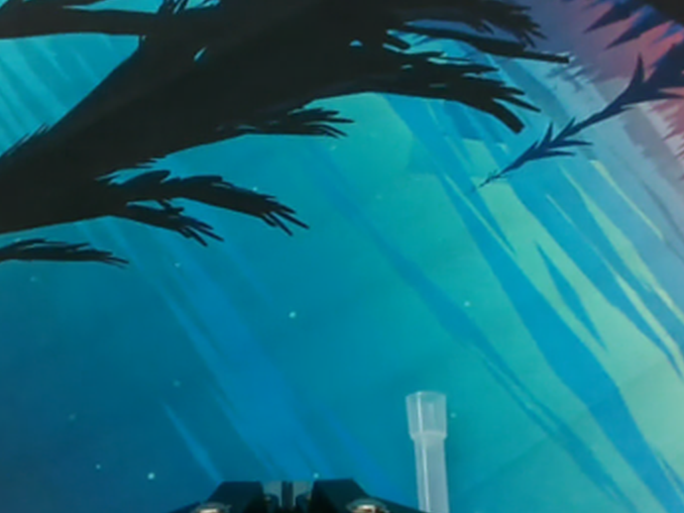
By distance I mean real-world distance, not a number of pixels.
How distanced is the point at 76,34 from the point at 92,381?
0.184 meters

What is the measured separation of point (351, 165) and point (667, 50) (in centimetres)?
15.7

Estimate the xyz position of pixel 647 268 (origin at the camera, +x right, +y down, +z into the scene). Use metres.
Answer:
(0.125, 0.005, 0.376)

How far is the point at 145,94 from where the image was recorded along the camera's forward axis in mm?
424

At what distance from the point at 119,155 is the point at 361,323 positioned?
0.456 feet

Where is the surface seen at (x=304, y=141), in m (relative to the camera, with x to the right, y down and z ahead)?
(-0.017, -0.053, 0.409)

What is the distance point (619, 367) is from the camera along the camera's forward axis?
357 mm

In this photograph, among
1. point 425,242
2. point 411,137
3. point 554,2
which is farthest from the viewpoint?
point 554,2

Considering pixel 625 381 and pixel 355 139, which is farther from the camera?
pixel 355 139

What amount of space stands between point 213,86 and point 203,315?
0.119 metres

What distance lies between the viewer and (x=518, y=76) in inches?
16.61

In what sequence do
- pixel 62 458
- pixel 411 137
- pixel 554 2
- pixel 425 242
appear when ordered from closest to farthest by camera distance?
pixel 62 458
pixel 425 242
pixel 411 137
pixel 554 2

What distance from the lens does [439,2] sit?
0.443 meters

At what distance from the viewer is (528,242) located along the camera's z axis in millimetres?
382

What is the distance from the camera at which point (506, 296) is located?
1.220 ft

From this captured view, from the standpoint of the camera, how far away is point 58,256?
15.13 inches

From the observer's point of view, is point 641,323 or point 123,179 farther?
point 123,179

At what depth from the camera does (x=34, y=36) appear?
0.441 metres

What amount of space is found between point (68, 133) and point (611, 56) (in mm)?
255

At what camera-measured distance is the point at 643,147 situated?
40.2 cm

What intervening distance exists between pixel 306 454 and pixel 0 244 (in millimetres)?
165

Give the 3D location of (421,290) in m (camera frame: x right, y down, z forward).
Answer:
(0.033, 0.014, 0.374)
